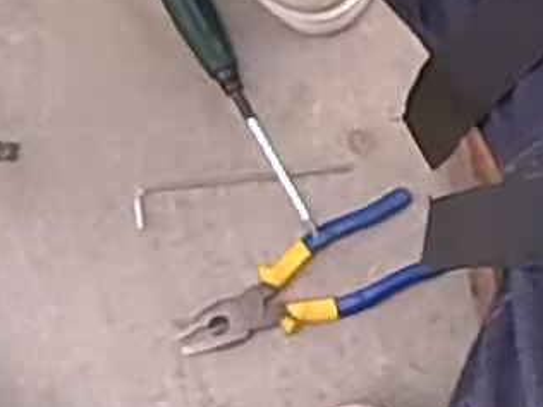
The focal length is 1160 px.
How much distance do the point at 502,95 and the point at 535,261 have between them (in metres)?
0.067

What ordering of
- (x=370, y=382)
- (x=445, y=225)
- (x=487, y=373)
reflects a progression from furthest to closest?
(x=370, y=382)
(x=445, y=225)
(x=487, y=373)

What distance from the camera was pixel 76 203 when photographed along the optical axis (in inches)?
33.89

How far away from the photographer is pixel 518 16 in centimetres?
43.0

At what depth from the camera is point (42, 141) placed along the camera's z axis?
86.7 centimetres

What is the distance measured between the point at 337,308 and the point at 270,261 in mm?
58

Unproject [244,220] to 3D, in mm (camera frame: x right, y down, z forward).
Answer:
(-20, 13, 851)

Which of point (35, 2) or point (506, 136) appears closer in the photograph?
point (506, 136)

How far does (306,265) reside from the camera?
83.3cm

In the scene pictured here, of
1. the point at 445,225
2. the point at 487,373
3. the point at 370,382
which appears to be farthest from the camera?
the point at 370,382

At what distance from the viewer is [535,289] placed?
415 millimetres

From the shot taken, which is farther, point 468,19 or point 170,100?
point 170,100

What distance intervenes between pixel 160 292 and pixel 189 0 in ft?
0.714

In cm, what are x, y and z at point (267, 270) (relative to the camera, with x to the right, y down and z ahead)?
(-0.3, 4.8, 83.3)

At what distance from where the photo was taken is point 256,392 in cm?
83.0

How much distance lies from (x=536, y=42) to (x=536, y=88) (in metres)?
0.017

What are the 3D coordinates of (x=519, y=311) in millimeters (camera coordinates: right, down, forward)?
(88, 38, 414)

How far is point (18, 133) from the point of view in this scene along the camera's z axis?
868 millimetres

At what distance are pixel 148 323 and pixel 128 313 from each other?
0.056 feet

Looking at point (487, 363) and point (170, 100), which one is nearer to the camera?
point (487, 363)

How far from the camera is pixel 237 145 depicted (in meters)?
0.862

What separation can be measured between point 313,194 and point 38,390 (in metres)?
0.245

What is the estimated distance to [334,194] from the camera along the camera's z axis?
0.849 meters
